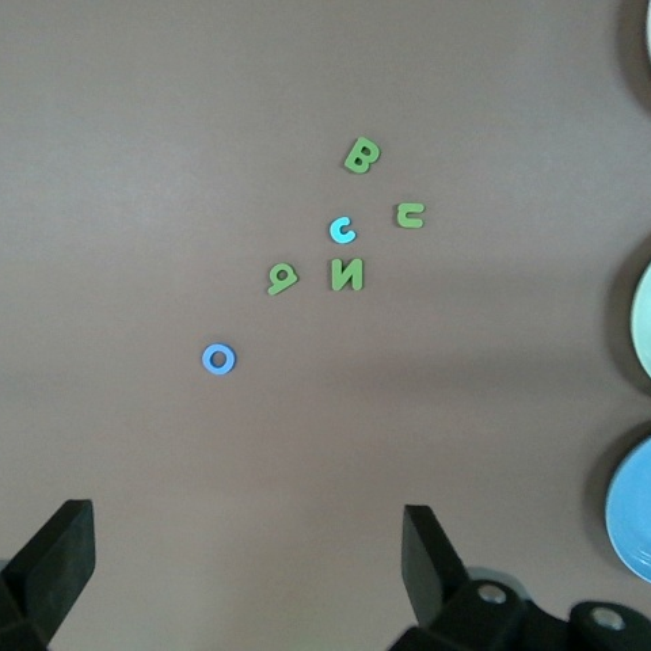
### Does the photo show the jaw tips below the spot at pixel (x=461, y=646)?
No.

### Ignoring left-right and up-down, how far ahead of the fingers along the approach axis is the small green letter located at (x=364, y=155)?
Moving straight along its axis, the tool tip reaches the level of the small green letter located at (x=364, y=155) after 14.1 inches.

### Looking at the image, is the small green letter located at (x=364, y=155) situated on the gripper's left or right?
To center on the small green letter located at (x=364, y=155), the arm must translate right.

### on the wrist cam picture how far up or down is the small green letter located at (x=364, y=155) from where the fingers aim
In the end effector frame, the vertical misalignment between the approach axis and the small green letter located at (x=364, y=155) is 7.9 inches up.

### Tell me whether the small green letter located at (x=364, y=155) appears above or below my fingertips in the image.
In the image, the small green letter located at (x=364, y=155) is above the fingertips.

